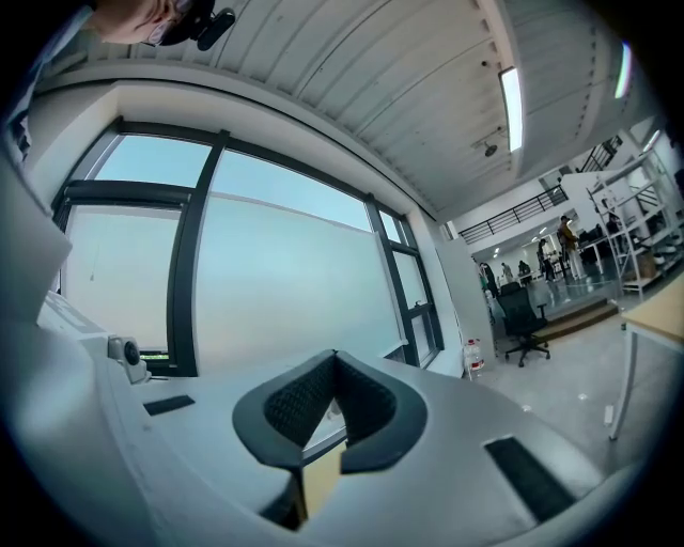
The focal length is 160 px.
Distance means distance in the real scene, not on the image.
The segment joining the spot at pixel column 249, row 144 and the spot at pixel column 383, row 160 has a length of 1.44 m.
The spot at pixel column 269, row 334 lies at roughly 0.79 m from the camera.
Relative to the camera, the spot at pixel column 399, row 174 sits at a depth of 1.91 m.
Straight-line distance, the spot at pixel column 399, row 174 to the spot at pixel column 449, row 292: 1.74 m.
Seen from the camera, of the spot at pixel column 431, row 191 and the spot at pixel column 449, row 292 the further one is the spot at pixel column 431, row 191.
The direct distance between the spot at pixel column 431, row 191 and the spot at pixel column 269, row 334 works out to 3.11 m.
